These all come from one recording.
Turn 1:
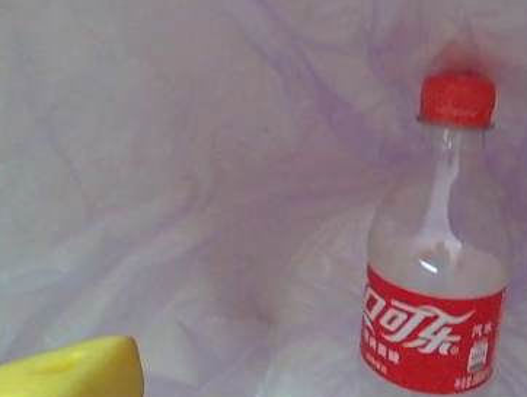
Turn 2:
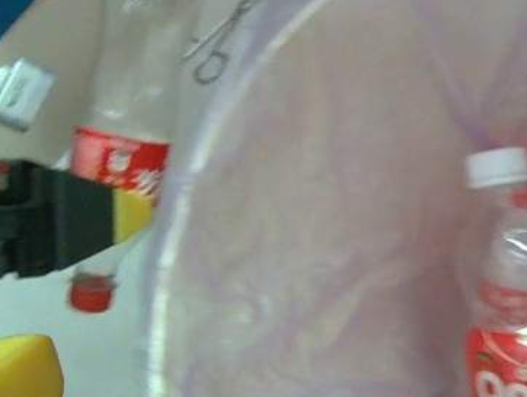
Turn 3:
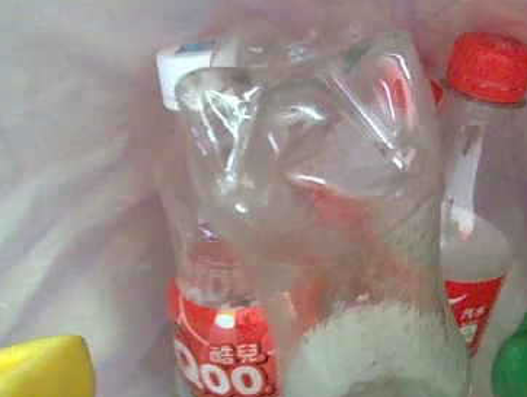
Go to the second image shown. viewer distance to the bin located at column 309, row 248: 25.1 cm
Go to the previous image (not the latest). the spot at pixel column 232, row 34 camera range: 71.3 cm
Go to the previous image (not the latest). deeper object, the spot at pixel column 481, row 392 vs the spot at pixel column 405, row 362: the spot at pixel column 405, row 362
